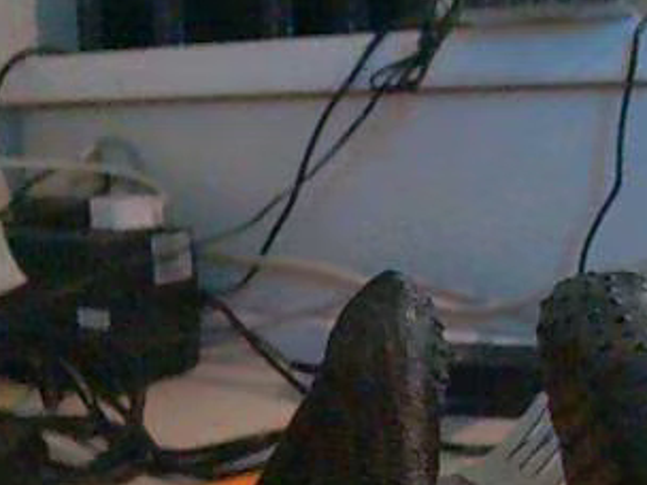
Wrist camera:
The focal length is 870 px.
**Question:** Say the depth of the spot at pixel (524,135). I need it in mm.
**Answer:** Approx. 503 millimetres

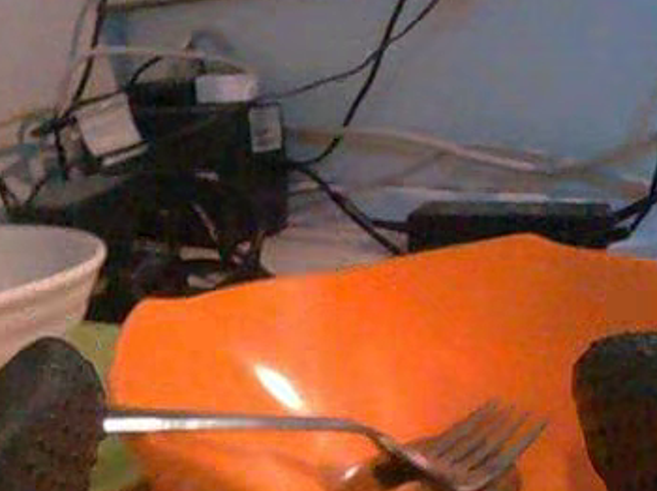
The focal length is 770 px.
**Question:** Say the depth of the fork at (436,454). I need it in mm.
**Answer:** Approx. 213 millimetres

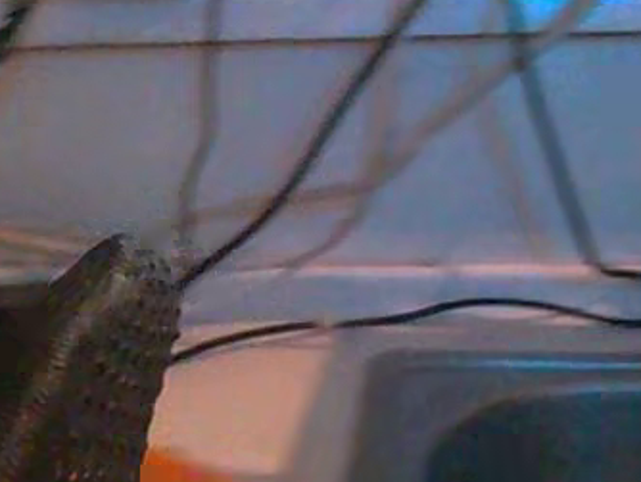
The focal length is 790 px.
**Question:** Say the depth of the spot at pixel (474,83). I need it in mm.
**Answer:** Approx. 482 millimetres

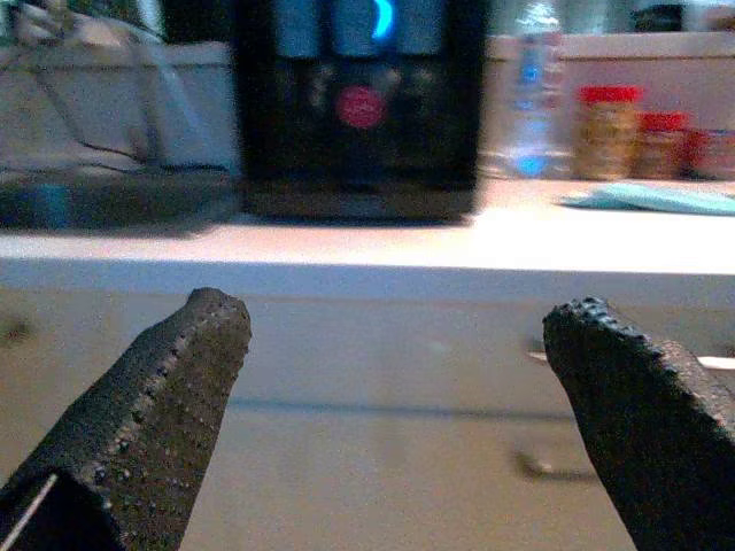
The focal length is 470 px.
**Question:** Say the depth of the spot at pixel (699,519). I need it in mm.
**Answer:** Approx. 62 millimetres

